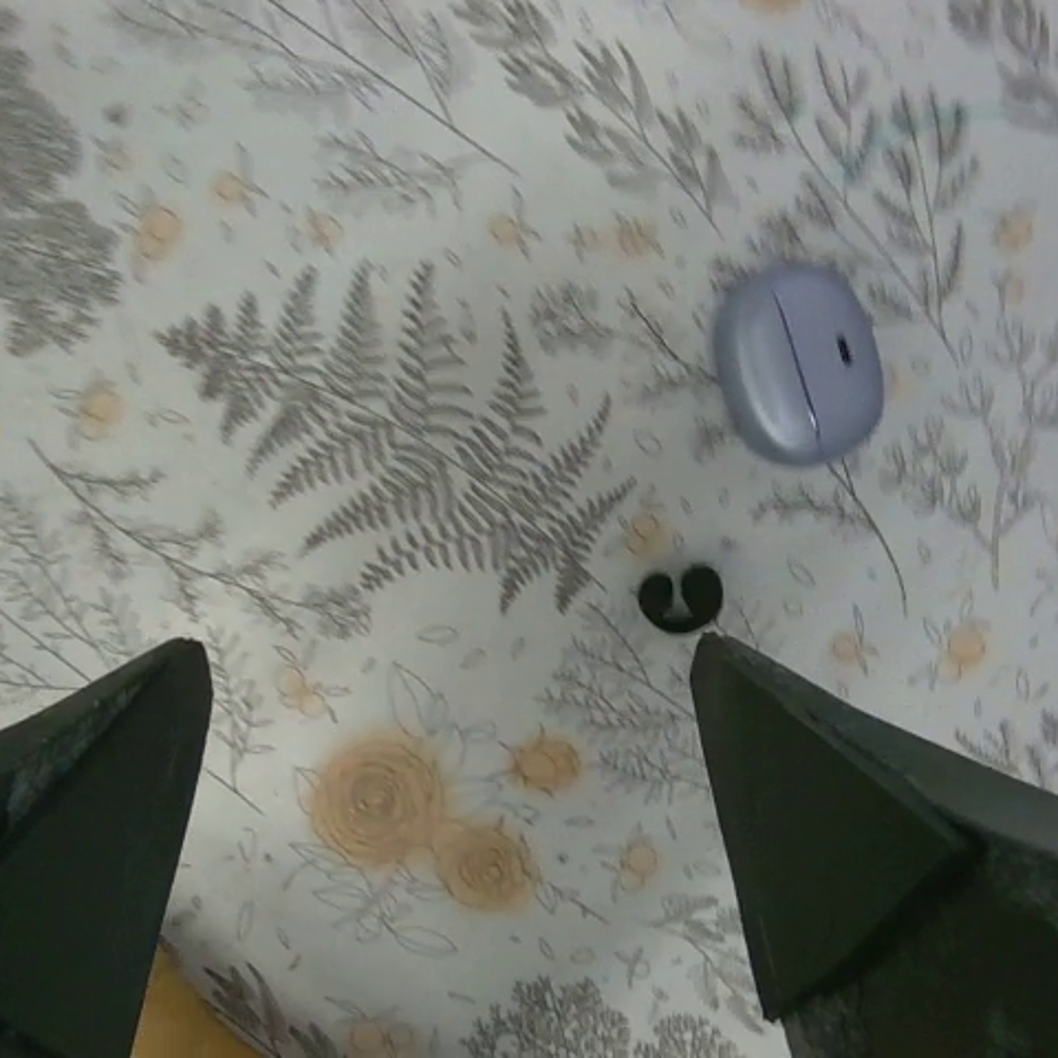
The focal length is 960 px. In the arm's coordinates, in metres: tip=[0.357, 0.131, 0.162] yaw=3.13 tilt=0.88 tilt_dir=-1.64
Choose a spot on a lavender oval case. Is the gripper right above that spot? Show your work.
Lavender oval case: at (801, 364)
Spot straight below the gripper: (422, 596)
Error right in the image ≈ 0.113 m
Error up in the image ≈ 0.069 m
Image right, in the arm's axes = (cos(yaw), sin(yaw)) = (cos(3.13), sin(3.13)) = (-1.000, 0.012)
Image up, in the arm's axes = (-sin(yaw), cos(yaw)) = (-0.012, -1.000)
Move = error right * image right + error up * image up = 0.113 * (-1.000, 0.012) + 0.069 * (-0.012, -1.000) = (-0.114, -0.068) m
Goal = tip + move = (0.357, 0.131) + (-0.114, -0.068) = (0.243, 0.063) m
Distance to move = sqrt((-0.114)^2 + (-0.068)^2) = 0.133 m
Lined up (within 0.02 m)? 0.133 >= 0.02, so no
